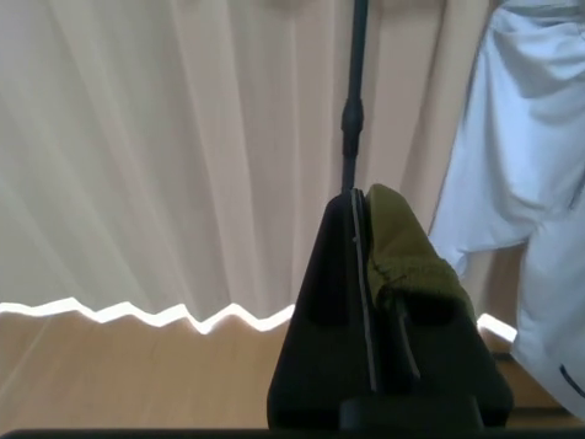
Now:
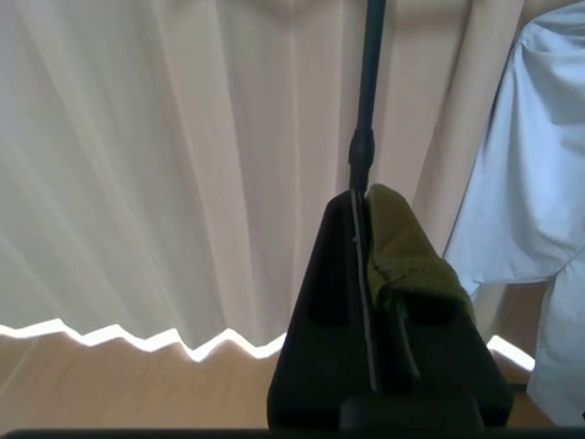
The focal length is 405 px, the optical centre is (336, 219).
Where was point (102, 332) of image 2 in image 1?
[114, 309]
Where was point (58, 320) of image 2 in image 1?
[72, 298]
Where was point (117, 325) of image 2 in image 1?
[128, 302]
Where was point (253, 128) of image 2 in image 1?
[257, 107]
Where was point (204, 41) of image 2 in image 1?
[215, 27]
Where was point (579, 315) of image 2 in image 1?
[551, 271]
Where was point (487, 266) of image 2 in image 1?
[470, 234]
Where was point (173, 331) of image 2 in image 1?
[182, 306]
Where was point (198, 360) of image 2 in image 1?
[205, 333]
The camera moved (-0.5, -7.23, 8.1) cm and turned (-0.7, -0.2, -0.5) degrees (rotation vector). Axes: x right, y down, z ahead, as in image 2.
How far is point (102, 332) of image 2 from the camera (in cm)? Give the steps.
Same point in image 1: (114, 309)
Lens distortion: small
Corrected for the turn = (114, 309) rotated by (0.7, 0.2, 0.5) degrees = (116, 302)
Parallax in y = 302 - 332 = -30 px
Pixels from centre = 302 - 219 = 83 px
Depth = (focal length · move down - pixels from centre · move ahead) / parallax = (405 · (-7.23) - 83 · 8.1) / (-30) = (-2928.15 - 672.3) / (-30) = -3600.45 / (-30) = 120.0 cm
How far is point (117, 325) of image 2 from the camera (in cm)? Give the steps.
Same point in image 1: (128, 302)
Lens distortion: small
Corrected for the turn = (128, 302) rotated by (0.7, 0.2, 0.5) degrees = (130, 295)
Parallax in y = 295 - 325 = -30 px
Pixels from centre = 295 - 219 = 76 px
Depth = (focal length · move down - pixels from centre · move ahead) / parallax = (405 · (-7.23) - 76 · 8.1) / (-30) = (-2928.15 - 615.6) / (-30) = -3543.75 / (-30) = 118.1 cm
